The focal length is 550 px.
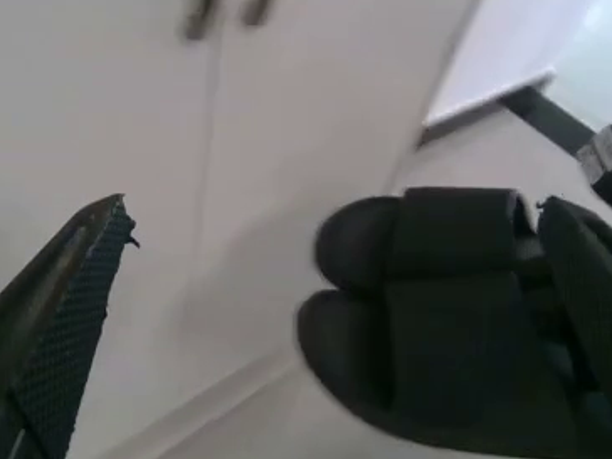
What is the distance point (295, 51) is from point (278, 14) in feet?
0.122

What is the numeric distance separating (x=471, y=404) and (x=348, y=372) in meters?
0.067

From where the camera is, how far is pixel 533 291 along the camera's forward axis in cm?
31.6

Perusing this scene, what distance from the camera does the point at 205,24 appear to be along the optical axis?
319 mm

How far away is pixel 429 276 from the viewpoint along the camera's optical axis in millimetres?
346

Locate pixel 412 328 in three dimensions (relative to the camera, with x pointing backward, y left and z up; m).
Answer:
(-0.314, -0.061, -0.057)

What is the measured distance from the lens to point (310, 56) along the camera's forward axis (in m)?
0.400

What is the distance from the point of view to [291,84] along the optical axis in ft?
1.339

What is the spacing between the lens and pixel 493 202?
359mm

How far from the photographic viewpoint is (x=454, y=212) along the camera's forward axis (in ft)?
1.189

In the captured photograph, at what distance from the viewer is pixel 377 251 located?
0.369 meters

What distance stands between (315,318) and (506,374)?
0.109m

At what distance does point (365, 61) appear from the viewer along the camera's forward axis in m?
0.450

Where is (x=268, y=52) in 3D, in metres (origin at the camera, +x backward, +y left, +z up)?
(-0.369, 0.025, 0.118)

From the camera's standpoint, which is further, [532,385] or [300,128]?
[300,128]

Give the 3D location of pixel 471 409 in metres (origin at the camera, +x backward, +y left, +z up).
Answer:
(-0.290, -0.087, -0.095)

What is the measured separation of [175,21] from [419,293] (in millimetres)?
213

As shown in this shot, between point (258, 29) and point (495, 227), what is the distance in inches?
7.69

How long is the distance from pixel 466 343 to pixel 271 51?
0.739 feet
